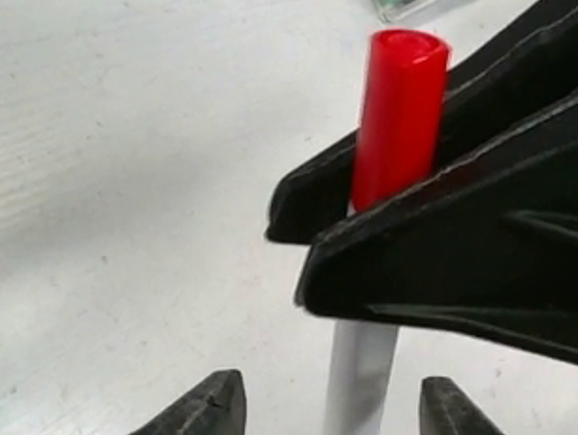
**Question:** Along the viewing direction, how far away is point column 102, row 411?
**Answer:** 29.7 centimeters

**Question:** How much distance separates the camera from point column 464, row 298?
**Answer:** 12.7 centimeters

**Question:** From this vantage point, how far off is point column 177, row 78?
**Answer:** 36.4 centimeters

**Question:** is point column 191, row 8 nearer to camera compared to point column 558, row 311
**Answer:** nope

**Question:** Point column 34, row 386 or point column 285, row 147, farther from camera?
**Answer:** point column 285, row 147

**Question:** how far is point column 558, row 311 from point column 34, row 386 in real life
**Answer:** 21.4 centimeters

